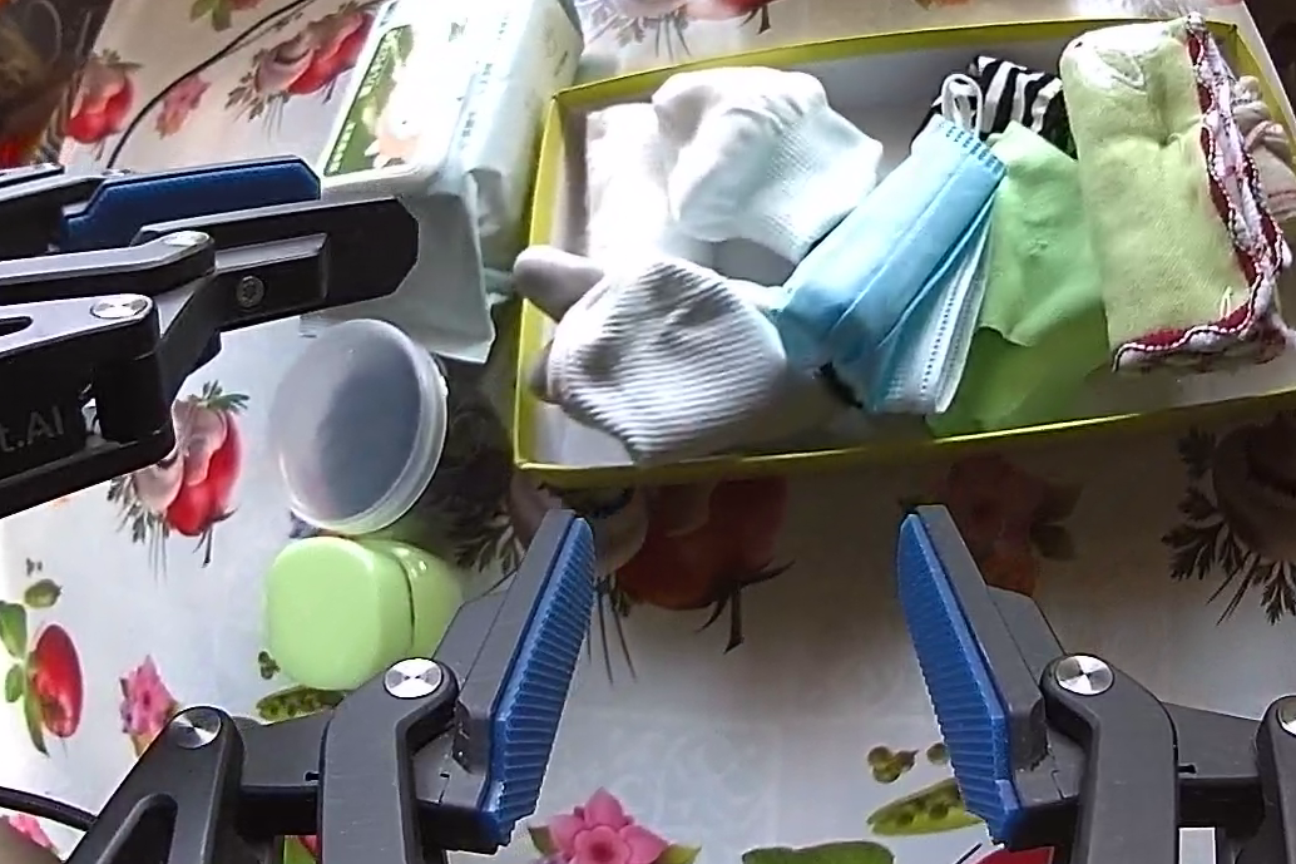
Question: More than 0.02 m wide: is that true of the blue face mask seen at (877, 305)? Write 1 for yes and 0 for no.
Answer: 1

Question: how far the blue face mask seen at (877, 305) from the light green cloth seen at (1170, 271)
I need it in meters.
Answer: 0.081 m

